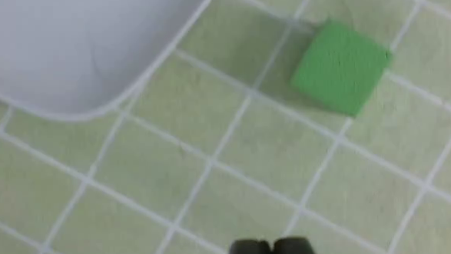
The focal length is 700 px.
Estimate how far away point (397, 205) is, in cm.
34.0
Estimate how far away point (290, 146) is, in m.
0.340
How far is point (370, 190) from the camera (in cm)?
34.0
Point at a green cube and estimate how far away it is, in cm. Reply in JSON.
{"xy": [343, 65], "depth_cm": 30.5}
